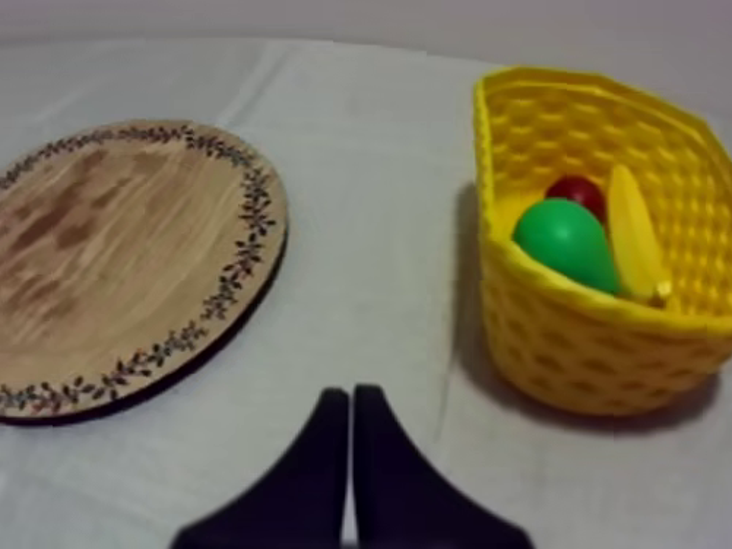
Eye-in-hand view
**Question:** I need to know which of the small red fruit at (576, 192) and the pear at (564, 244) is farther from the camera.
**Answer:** The small red fruit

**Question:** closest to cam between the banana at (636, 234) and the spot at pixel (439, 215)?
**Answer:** The banana at (636, 234)

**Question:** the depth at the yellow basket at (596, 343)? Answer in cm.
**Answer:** 24.1 cm

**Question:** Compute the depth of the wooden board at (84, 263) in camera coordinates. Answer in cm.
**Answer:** 36.7 cm

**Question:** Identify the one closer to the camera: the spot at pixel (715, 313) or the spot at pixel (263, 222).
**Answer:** The spot at pixel (715, 313)

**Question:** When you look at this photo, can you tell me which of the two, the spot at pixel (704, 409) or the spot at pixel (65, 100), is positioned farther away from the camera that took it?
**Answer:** The spot at pixel (65, 100)

